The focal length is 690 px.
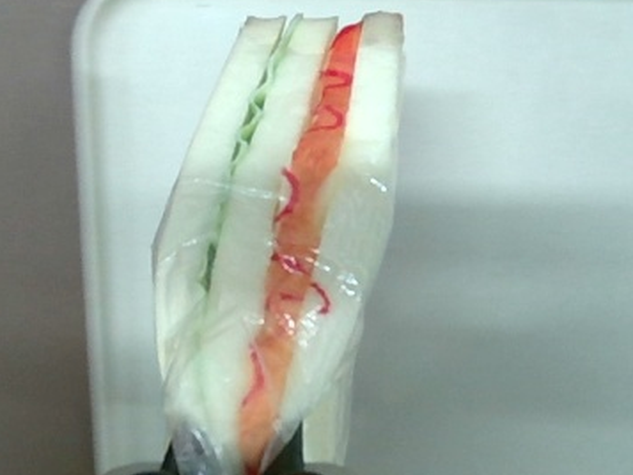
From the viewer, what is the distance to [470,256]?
1.045 ft

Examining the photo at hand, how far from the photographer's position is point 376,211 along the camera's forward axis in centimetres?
16.5

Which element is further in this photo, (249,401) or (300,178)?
(300,178)

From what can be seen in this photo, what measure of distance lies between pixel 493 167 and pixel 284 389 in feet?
0.643

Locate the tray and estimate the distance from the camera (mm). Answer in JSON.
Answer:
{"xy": [610, 241], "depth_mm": 319}

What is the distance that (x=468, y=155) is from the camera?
1.010 feet

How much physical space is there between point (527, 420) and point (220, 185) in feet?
0.772

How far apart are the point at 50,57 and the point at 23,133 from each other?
3.7 centimetres

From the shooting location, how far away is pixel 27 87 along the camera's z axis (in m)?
0.303

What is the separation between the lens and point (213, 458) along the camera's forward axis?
0.449ft

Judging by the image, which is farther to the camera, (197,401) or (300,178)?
(300,178)

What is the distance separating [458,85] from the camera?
0.301m

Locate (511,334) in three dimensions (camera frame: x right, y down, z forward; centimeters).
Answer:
(9.2, 4.5, 32.9)

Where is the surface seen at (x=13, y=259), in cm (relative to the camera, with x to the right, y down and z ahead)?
(-14.4, 1.0, 32.2)

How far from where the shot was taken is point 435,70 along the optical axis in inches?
11.78

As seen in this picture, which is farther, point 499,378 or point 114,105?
point 499,378

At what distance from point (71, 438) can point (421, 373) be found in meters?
0.177

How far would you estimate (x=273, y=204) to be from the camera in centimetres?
16.6
